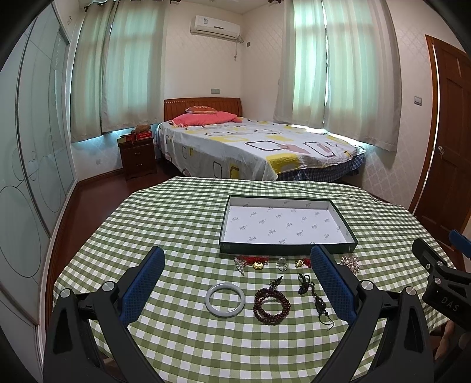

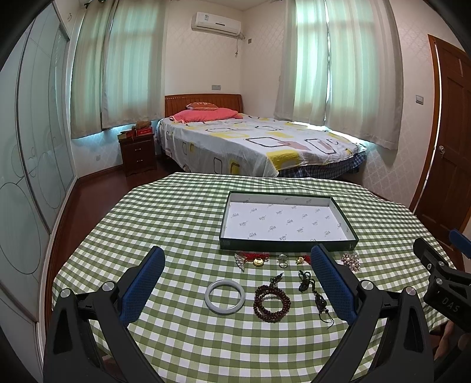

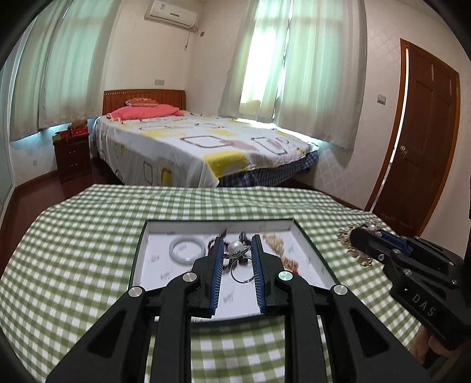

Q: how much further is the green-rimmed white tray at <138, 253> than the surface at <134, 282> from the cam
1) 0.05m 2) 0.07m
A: 1
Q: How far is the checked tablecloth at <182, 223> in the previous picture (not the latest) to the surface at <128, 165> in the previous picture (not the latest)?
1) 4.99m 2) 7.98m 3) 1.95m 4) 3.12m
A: 3
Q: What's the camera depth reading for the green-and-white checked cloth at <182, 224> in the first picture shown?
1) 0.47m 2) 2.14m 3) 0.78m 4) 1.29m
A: 1
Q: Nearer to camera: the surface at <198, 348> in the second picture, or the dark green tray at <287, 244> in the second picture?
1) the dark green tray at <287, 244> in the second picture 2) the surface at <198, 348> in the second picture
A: 2
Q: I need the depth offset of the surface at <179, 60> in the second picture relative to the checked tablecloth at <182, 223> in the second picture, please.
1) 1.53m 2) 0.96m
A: 1
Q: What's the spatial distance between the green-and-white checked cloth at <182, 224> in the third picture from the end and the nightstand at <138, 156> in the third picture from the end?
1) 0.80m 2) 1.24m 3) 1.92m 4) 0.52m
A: 3
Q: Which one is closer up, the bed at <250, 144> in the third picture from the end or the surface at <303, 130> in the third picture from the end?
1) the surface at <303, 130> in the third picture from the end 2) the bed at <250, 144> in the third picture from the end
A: 2
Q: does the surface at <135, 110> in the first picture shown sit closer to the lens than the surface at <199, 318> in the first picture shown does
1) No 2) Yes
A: 1
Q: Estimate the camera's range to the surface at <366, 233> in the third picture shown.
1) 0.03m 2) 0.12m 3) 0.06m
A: 2
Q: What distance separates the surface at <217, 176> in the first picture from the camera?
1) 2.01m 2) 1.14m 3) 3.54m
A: 2
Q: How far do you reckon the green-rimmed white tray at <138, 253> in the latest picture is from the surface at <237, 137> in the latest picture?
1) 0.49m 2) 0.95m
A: 2
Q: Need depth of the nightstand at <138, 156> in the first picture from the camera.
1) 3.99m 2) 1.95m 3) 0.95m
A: 2
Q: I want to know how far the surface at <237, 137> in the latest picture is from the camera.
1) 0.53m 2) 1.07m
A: 2
